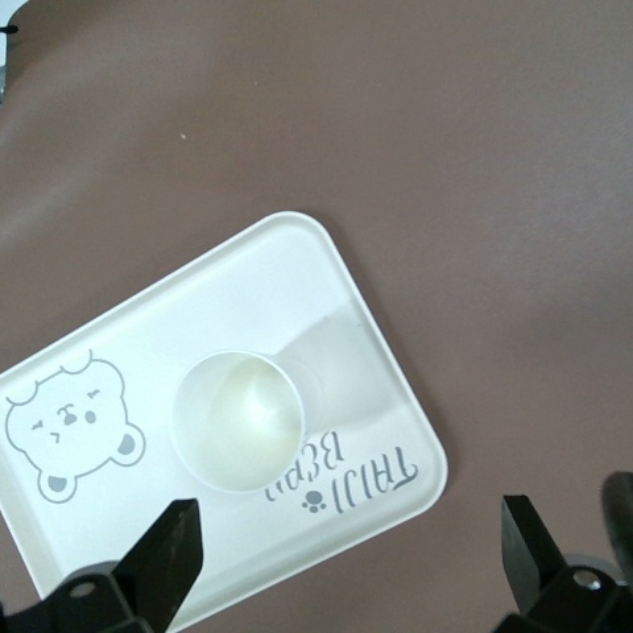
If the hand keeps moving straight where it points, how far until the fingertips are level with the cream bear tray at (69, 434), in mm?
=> 208 millimeters.
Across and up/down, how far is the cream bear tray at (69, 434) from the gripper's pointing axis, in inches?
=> 8.7 inches left / 2.0 inches down.
